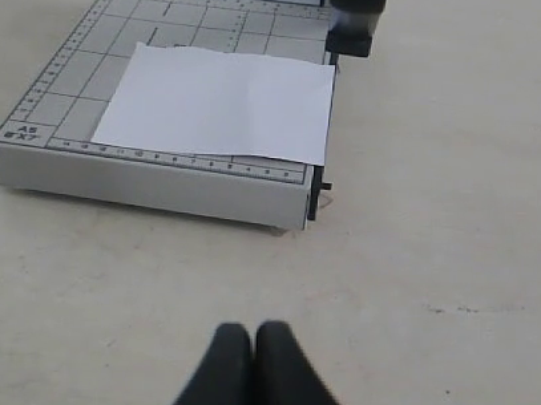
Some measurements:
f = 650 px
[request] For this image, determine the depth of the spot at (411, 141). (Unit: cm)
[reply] 43.5cm
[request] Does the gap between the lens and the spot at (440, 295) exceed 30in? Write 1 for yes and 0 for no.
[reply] 0
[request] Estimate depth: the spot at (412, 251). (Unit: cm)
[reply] 36.3cm
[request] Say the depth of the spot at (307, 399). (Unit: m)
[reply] 0.090m
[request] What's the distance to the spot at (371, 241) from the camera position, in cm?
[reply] 36.7cm
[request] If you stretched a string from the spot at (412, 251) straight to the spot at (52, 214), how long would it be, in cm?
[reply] 20.2cm
